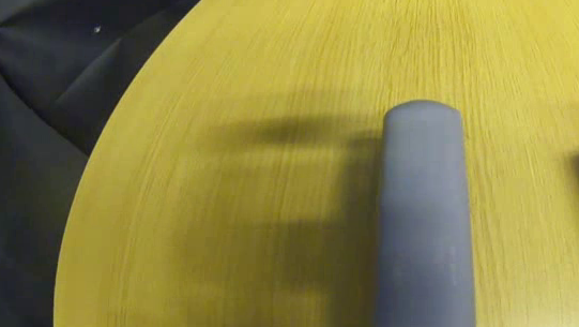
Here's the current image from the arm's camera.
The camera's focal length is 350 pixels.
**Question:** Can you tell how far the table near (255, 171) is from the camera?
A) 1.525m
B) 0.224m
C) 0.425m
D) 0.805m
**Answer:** B

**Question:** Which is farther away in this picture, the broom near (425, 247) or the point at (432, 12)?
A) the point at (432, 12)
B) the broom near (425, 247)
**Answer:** A

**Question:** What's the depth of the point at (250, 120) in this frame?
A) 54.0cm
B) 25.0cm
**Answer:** B

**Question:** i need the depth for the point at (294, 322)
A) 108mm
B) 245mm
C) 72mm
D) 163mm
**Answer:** D

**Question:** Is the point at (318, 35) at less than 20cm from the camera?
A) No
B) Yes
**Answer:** A

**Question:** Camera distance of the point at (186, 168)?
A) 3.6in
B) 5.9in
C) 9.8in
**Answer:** C

